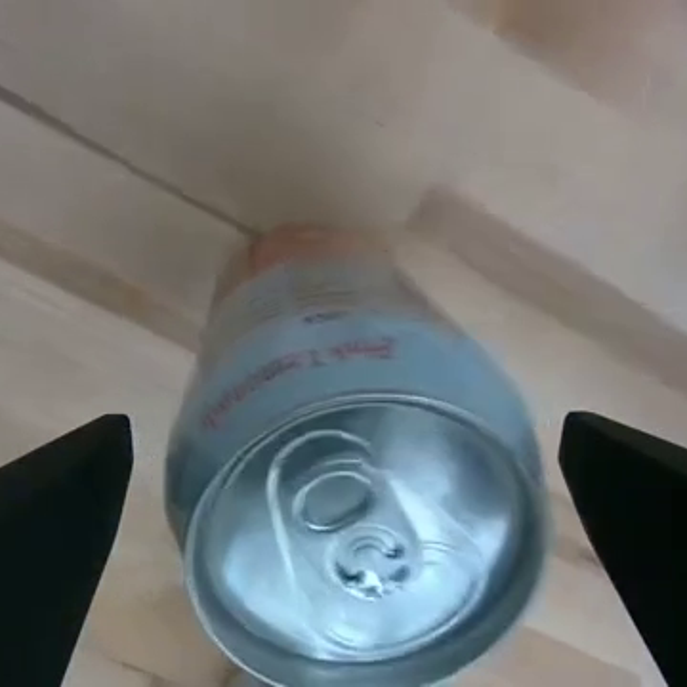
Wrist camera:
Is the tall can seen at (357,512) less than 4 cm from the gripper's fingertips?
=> Yes
